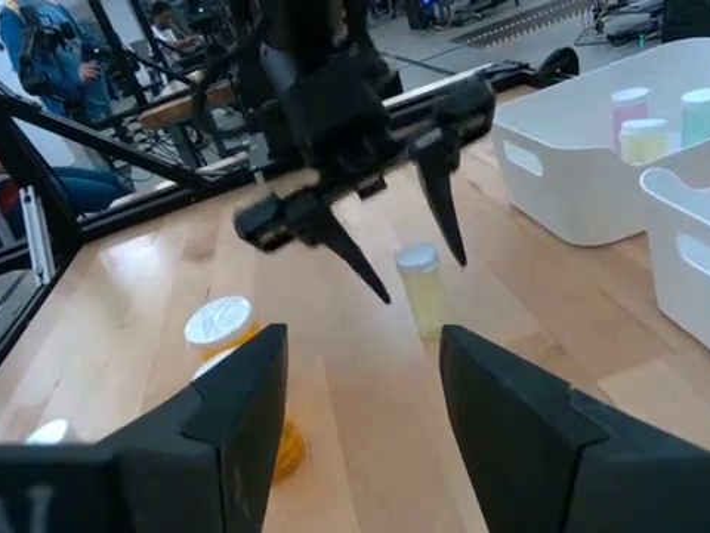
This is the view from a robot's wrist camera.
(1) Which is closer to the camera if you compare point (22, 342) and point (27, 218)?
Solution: point (22, 342)
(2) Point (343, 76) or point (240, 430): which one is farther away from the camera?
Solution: point (343, 76)
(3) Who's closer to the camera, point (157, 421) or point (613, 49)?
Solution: point (157, 421)
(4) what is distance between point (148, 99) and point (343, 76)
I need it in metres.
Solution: 1.866
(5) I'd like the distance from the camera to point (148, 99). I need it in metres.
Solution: 1.861
